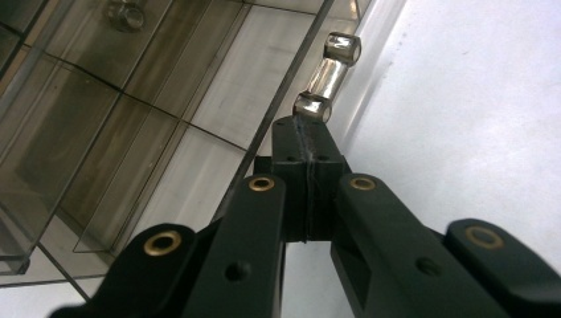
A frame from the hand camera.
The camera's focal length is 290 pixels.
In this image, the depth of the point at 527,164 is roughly 8.4 cm.
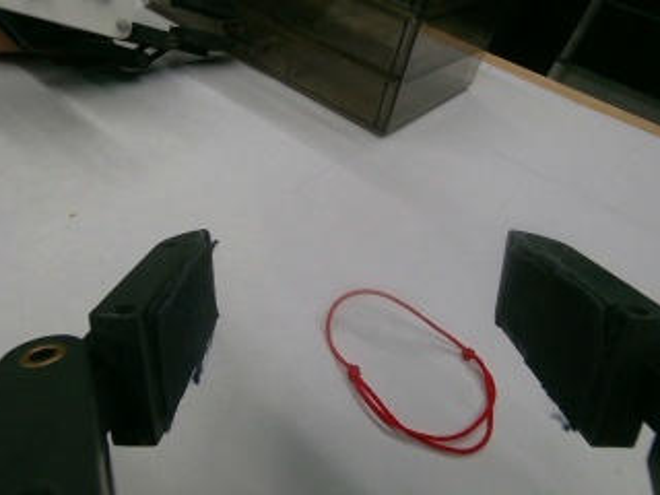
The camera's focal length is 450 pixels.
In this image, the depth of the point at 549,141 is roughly 31.2 cm.
